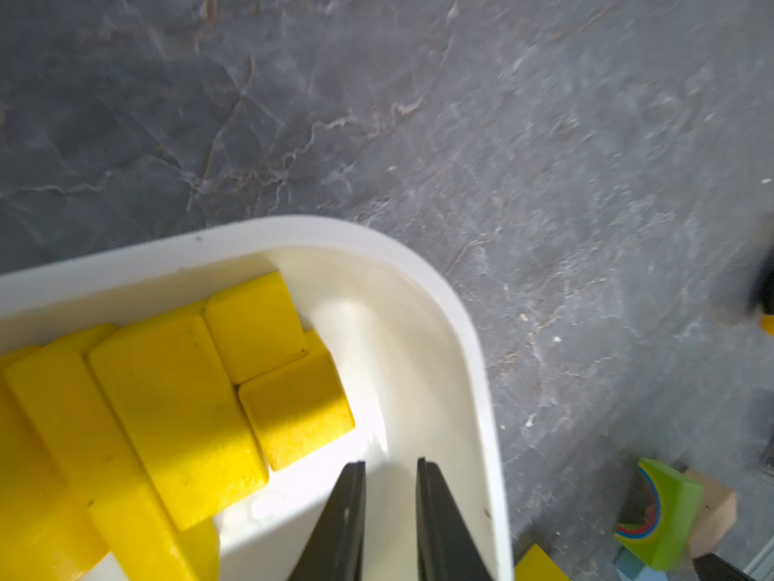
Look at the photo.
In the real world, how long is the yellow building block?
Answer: about 2.3in
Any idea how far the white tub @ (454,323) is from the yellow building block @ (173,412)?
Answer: about 3.3in
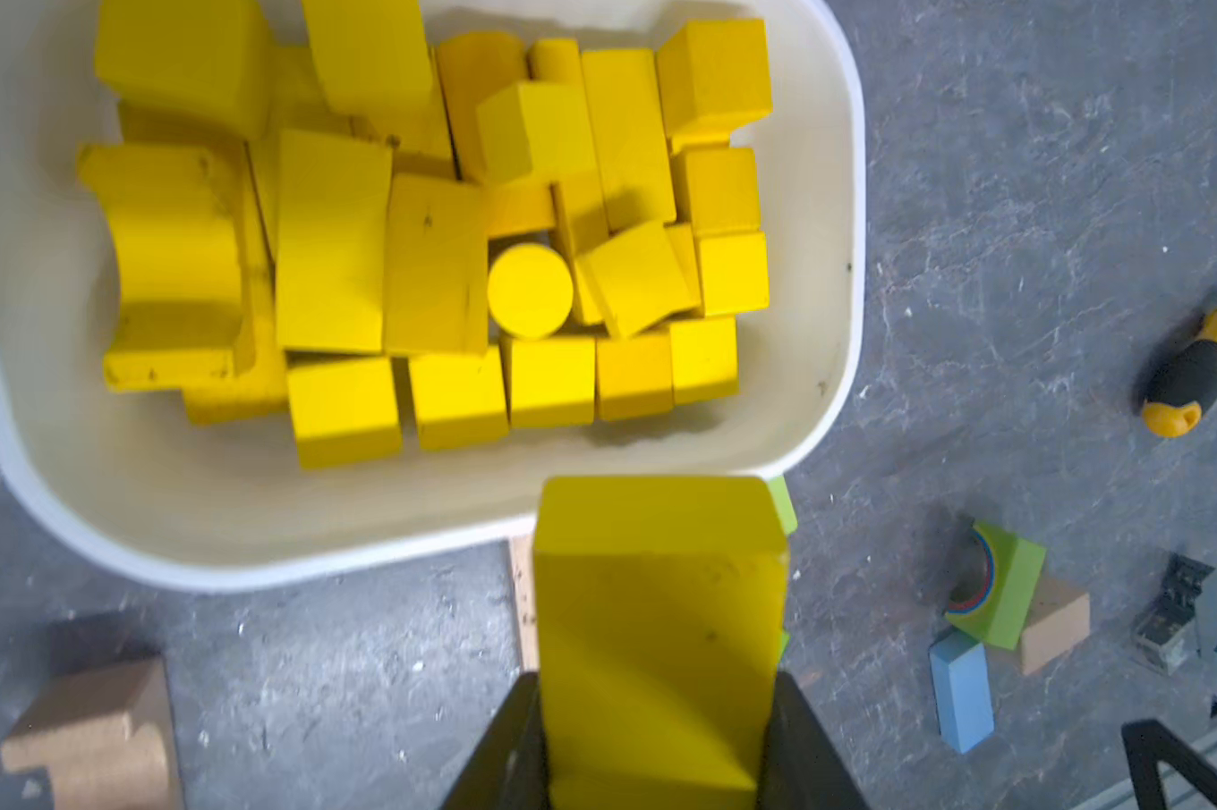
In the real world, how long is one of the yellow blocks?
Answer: about 2.1in
